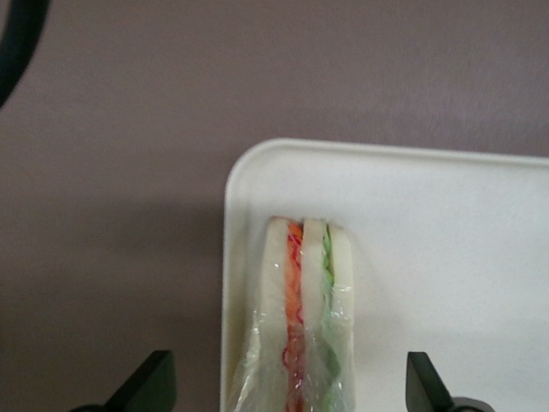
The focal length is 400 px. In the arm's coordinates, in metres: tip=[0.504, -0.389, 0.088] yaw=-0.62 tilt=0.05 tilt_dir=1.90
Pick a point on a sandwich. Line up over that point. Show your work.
Sandwich: at (305, 339)
Where the gripper would land: (301, 327)
Error right in the image ≈ 0.002 m
Error up in the image ≈ -0.006 m
Image right, in the arm's axes = (cos(yaw), sin(yaw)) = (cos(-0.62), sin(-0.62)) = (0.814, -0.581)
Image up, in the arm's axes = (-sin(yaw), cos(yaw)) = (0.581, 0.814)
Move = error right * image right + error up * image up = 0.002 * (0.814, -0.581) + (-0.006) * (0.581, 0.814) = (-0.002, -0.006) m
Target = tip + move = (0.504, -0.389) + (-0.002, -0.006) = (0.502, -0.395) m
Distance to move = sqrt((-0.002)^2 + (-0.006)^2) = 0.006 m
Already lined up (within 0.02 m)? 0.006 < 0.02, so yes
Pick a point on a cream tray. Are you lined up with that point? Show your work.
Cream tray: at (483, 277)
Where the gripper would land: (301, 327)
Error right in the image ≈ 0.107 m
Error up in the image ≈ 0.011 m
Image right, in the arm's axes = (cos(yaw), sin(yaw)) = (cos(-0.62), sin(-0.62)) = (0.814, -0.581)
Image up, in the arm's axes = (-sin(yaw), cos(yaw)) = (0.581, 0.814)
Move = error right * image right + error up * image up = 0.107 * (0.814, -0.581) + 0.011 * (0.581, 0.814) = (0.093, -0.053) m
Target = tip + move = (0.504, -0.389) + (0.093, -0.053) = (0.597, -0.442) m
Distance to move = sqrt(0.093^2 + (-0.053)^2) = 0.107 m
Lined up (within 0.02 m)? 0.107 >= 0.02, so no
